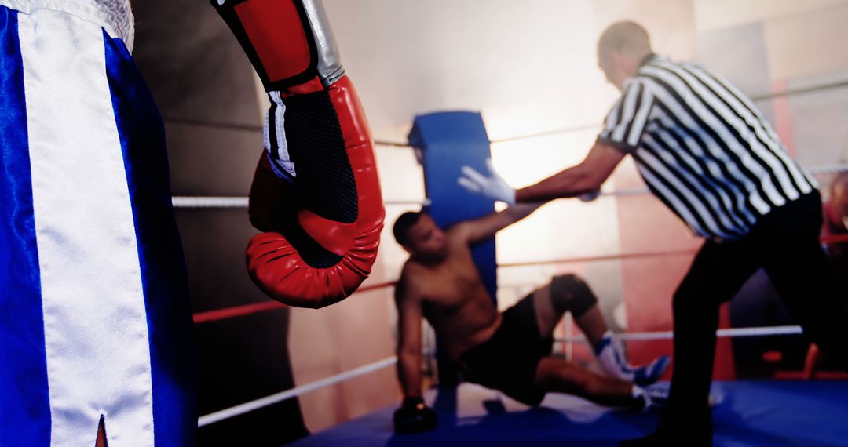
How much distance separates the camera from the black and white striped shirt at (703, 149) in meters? 1.96 m.
